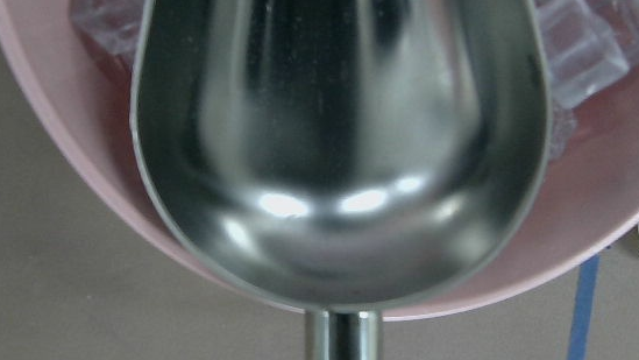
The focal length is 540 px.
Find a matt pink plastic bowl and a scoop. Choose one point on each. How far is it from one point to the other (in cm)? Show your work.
Matt pink plastic bowl: pixel (606, 182), depth ≈ 16.1 cm
Scoop: pixel (340, 103), depth ≈ 14.1 cm
Difference in the image plane ≈ 8.4 cm
Depth difference = 16.1 − 14.1 = 2.0 cm
Total distance = √(difference in the image plane² + depth difference²) = √(8.4² + 2.0²) = 8.6 cm
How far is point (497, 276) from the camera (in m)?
0.151
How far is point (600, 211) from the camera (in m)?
0.157
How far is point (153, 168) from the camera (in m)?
0.123
